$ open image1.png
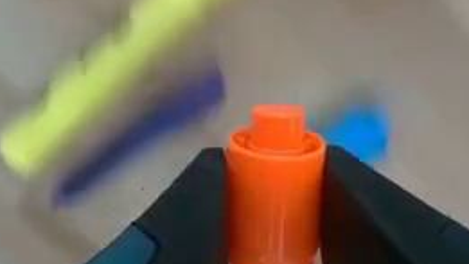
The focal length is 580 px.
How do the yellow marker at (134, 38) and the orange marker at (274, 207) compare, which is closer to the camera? The orange marker
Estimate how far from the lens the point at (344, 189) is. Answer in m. 0.089 m
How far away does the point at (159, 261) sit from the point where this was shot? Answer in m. 0.066 m
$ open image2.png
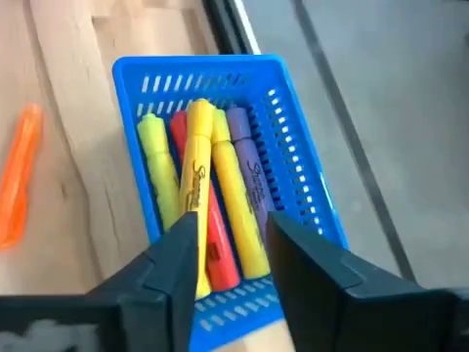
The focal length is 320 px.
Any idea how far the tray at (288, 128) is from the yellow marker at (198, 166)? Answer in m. 0.066 m
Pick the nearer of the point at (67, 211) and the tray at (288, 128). The point at (67, 211)
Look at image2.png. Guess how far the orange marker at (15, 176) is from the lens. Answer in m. 0.168 m
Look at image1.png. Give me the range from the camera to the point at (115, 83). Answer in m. 0.208 m
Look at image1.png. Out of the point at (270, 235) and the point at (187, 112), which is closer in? The point at (270, 235)
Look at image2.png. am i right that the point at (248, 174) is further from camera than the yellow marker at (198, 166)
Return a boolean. True
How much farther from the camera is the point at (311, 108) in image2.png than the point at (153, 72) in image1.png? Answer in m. 1.244 m
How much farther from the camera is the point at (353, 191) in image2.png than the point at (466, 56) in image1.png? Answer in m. 1.236 m
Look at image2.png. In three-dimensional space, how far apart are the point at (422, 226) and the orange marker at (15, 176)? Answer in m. 1.726 m
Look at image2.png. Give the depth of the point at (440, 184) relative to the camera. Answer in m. 1.706 m
